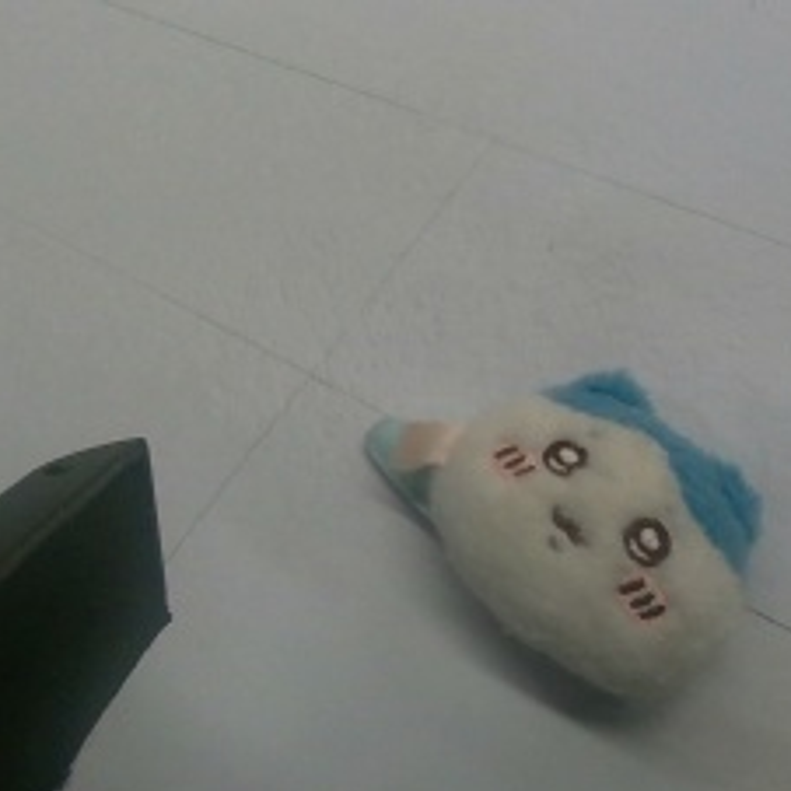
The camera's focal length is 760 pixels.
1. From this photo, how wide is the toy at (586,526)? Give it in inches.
about 2.6 in
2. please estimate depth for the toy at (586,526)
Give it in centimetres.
about 13.6 cm
